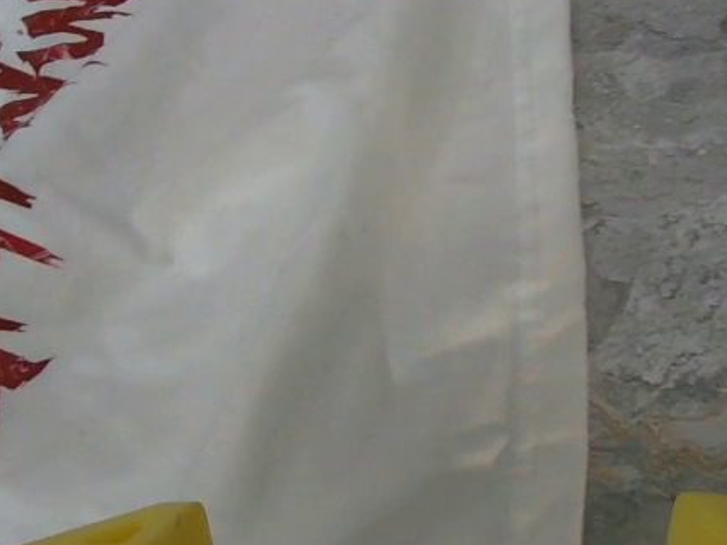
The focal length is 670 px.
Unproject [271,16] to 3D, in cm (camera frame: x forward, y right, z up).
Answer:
(24.7, -3.3, 9.3)

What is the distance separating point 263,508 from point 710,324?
0.414 feet

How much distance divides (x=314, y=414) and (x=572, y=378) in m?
0.070

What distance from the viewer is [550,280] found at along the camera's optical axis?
0.584 ft

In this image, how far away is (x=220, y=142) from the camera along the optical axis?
23.1 centimetres

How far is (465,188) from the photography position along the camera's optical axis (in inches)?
7.76

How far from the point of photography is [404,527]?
0.166m

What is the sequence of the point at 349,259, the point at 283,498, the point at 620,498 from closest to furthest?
the point at 620,498 → the point at 283,498 → the point at 349,259

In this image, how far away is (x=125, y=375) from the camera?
0.678 feet

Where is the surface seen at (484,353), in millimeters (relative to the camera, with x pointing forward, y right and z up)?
(177, 33, -22)

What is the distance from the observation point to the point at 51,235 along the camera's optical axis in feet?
0.710

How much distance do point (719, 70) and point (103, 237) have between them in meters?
0.201

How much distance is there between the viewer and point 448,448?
0.558 ft

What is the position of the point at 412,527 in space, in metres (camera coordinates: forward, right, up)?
(0.165, 0.012, -0.064)

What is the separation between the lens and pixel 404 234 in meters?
0.197

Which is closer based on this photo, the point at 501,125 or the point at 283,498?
the point at 283,498

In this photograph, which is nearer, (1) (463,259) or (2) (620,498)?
(2) (620,498)

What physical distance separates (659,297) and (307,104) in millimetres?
129

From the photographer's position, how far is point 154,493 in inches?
7.45

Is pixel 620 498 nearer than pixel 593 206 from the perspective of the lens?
Yes

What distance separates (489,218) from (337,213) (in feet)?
0.154

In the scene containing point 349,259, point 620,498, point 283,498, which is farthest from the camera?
point 349,259

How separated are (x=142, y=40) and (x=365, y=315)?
14.8 cm
